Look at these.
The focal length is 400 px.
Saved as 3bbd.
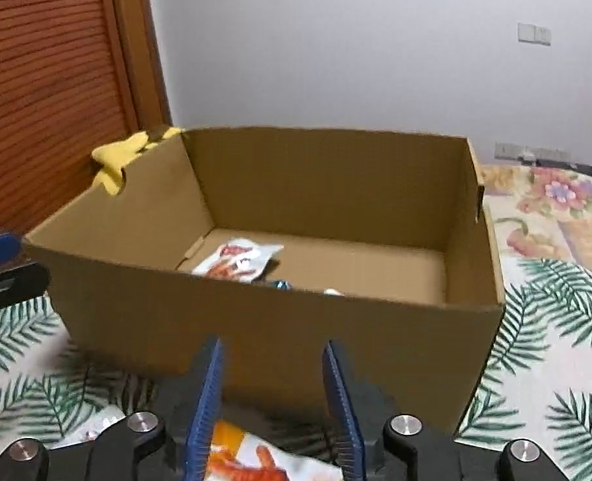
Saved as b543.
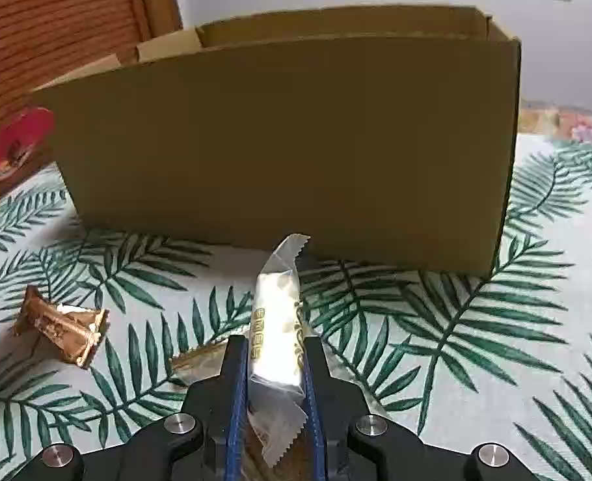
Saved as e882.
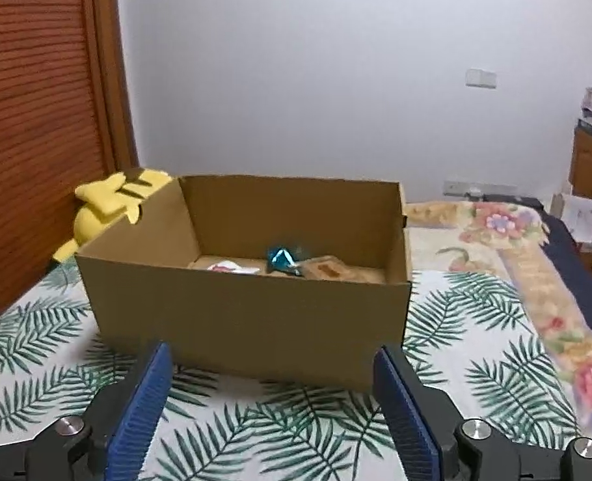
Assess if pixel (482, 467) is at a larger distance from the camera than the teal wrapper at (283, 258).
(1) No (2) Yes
(1) No
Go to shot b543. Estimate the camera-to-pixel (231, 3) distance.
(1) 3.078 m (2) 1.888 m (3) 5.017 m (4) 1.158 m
(2) 1.888 m
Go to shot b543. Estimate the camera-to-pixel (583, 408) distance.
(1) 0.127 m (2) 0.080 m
(1) 0.127 m
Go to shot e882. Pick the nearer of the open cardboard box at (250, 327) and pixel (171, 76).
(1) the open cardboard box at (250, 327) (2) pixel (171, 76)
(1) the open cardboard box at (250, 327)
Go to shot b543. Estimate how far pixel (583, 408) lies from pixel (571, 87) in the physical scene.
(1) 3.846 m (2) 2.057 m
(2) 2.057 m
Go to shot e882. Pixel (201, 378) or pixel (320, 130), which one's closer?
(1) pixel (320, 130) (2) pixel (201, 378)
(2) pixel (201, 378)
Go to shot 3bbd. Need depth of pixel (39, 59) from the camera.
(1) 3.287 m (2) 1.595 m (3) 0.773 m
(3) 0.773 m
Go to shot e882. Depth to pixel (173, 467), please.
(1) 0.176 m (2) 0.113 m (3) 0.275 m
(3) 0.275 m
